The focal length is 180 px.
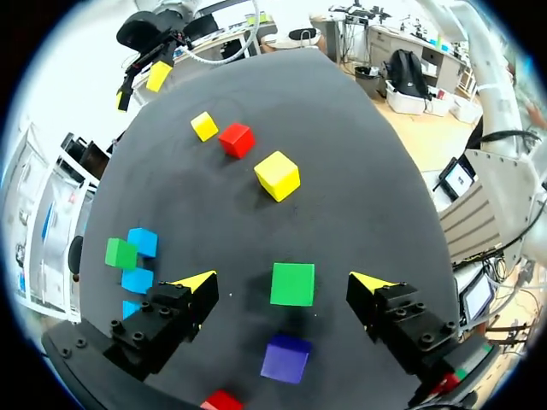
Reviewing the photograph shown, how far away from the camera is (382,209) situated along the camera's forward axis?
0.157 m

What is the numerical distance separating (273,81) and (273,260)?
1.111 ft

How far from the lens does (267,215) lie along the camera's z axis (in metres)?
0.175

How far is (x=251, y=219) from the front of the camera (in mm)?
176

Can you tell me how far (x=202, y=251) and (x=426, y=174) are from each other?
913 mm

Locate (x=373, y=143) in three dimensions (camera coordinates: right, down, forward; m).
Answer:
(0.115, -0.082, 0.193)

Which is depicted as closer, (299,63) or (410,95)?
(299,63)

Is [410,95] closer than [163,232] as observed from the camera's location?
No

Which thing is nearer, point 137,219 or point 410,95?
point 137,219

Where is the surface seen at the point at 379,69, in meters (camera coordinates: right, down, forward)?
(0.925, -1.329, 1.137)

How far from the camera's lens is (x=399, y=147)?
18.5cm

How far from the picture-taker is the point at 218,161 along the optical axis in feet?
0.727

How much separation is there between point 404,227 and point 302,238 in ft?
0.336

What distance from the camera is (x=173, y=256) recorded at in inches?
6.81

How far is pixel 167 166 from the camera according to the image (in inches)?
9.58

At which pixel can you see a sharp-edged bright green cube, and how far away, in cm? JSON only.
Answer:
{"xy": [292, 284], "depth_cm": 11.6}

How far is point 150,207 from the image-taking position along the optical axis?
21.2 centimetres

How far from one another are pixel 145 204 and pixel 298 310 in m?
0.255
